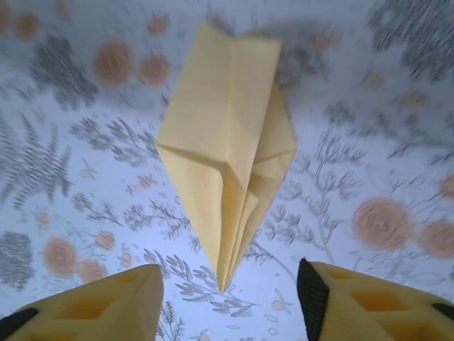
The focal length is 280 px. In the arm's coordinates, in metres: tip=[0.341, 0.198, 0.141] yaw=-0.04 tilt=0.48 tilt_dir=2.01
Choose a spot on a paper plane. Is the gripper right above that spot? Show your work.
Paper plane: at (227, 142)
Spot straight below the gripper: (268, 212)
Error right in the image ≈ -0.030 m
Error up in the image ≈ 0.056 m
Image right, in the arm's axes = (cos(yaw), sin(yaw)) = (cos(-0.04), sin(-0.04)) = (0.999, -0.040)
Image up, in the arm's axes = (-sin(yaw), cos(yaw)) = (0.040, 0.999)
Move = error right × image right + error up × image up = -0.030 × (0.999, -0.040) + 0.056 × (0.040, 0.999) = (-0.028, 0.057) m
Target = tip + move = (0.341, 0.198) + (-0.028, 0.057) = (0.313, 0.255) m
Distance to move = √((-0.028)² + 0.057²) = 0.064 m
Lined up (within 0.02 m)? 0.064 ≥ 0.02, so no
